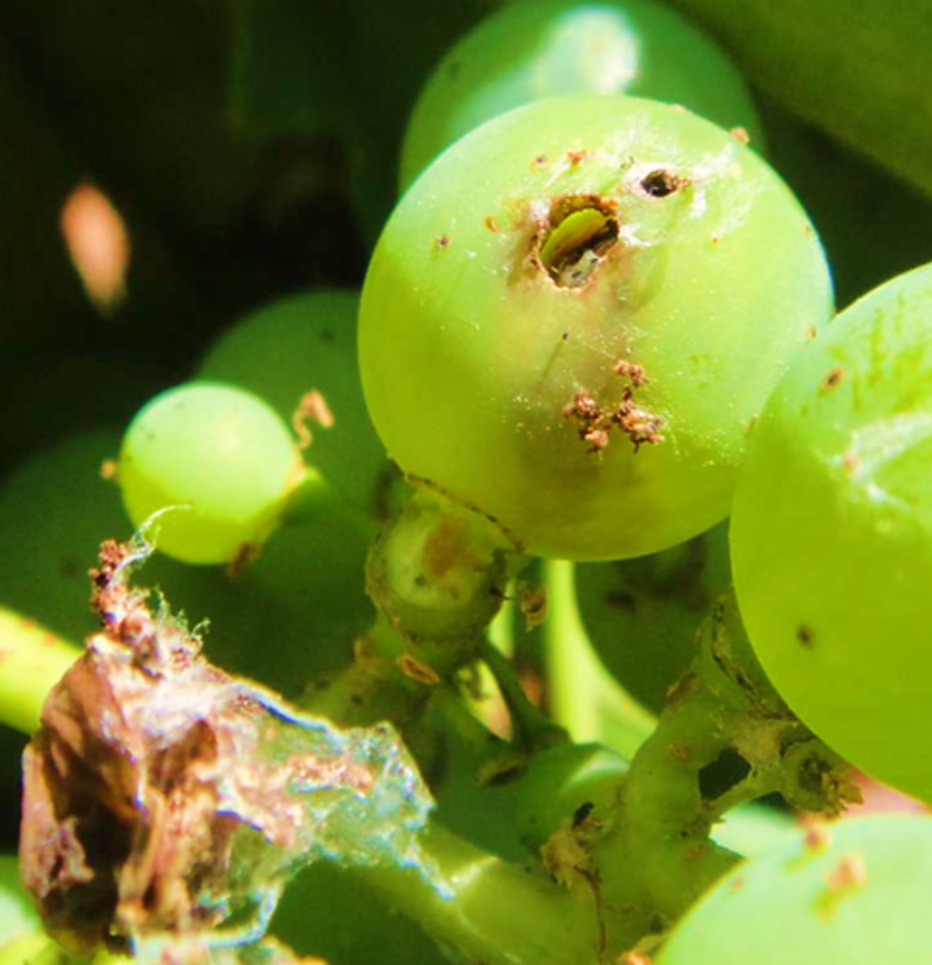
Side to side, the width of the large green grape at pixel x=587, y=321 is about 1.3 centimetres.
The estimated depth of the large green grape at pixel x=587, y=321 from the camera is 7.1 centimetres.
